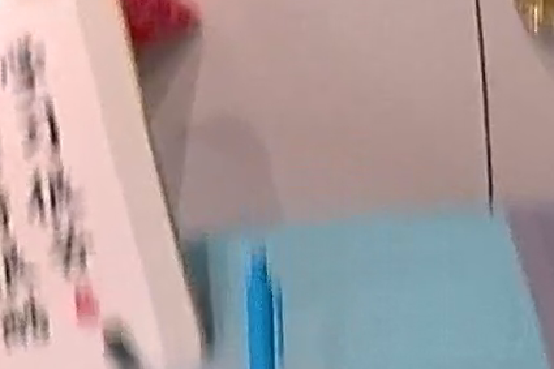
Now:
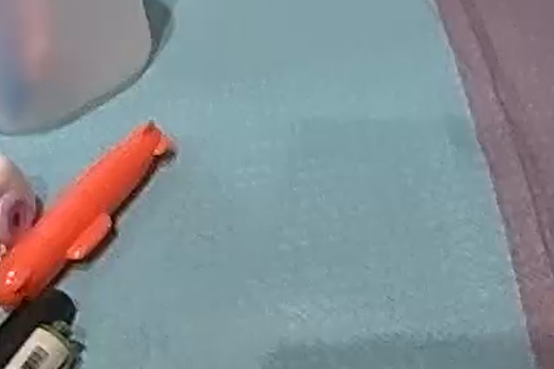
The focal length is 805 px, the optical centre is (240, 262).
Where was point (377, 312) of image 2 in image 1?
out of view
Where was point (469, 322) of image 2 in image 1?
out of view
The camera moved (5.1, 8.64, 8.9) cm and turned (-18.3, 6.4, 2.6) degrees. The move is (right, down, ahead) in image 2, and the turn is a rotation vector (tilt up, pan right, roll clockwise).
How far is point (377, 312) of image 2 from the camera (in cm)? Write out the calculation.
In image 1: out of view, so can't triangulate
Depth by eye ≈ 19.2 cm
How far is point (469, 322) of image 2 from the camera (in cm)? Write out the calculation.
In image 1: out of view, so can't triangulate
Depth by eye ≈ 18.6 cm
